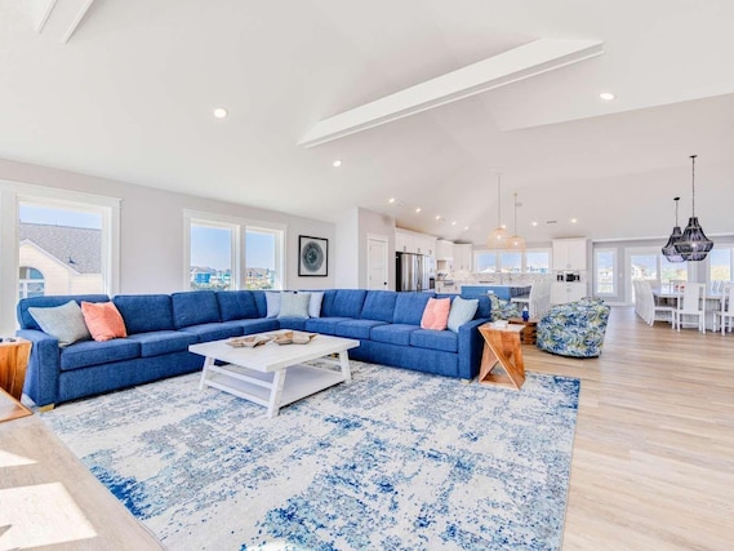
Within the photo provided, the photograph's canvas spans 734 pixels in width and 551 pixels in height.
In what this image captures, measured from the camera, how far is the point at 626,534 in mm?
1529

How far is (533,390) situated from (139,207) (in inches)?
203

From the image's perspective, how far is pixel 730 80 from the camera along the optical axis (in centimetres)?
251

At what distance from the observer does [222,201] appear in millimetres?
5618

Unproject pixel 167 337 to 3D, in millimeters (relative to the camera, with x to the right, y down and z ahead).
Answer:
(-2066, 642, 3690)

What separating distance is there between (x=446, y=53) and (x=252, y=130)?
90.4 inches

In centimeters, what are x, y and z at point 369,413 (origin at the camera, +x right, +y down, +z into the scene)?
(2, 111, 285)

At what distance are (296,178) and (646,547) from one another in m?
5.30

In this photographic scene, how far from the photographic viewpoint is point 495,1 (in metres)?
2.34

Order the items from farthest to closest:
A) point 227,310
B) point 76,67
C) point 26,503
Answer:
point 227,310 → point 76,67 → point 26,503

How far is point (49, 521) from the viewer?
5.38 ft

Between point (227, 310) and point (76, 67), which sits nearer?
point (76, 67)

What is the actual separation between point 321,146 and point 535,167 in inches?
185

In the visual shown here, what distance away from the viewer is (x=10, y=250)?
3.74 m

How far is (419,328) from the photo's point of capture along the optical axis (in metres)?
4.26

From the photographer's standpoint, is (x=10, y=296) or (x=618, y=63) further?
(x=10, y=296)

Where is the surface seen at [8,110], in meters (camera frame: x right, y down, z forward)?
(-3.10, -1.43, 3.11)

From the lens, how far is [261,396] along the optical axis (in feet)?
10.0

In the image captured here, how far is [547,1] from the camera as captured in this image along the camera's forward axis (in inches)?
85.5

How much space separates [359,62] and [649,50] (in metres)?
2.43

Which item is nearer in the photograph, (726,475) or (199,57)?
(726,475)

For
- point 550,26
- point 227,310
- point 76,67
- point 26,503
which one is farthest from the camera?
point 227,310

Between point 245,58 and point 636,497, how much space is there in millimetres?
4181
